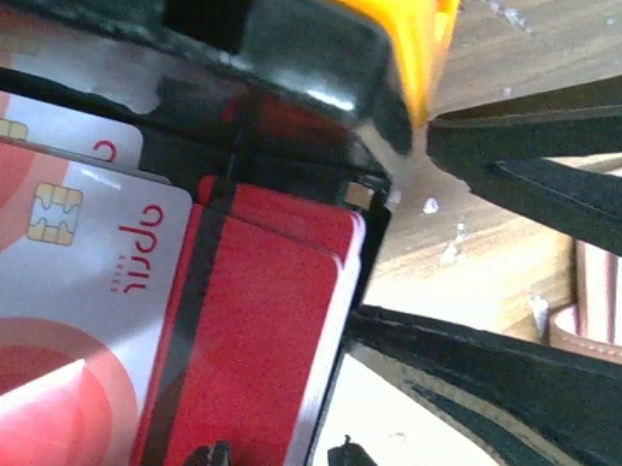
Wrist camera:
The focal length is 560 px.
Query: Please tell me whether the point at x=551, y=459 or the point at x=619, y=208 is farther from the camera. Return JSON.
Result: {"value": "point at x=619, y=208"}
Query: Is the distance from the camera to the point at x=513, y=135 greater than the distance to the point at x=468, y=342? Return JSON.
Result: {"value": true}
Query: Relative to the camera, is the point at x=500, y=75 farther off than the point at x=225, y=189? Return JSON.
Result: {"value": true}
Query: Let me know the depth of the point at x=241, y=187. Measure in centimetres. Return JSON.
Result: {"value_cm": 10.5}
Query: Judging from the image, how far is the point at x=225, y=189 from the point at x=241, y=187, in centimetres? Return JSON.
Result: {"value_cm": 0.6}
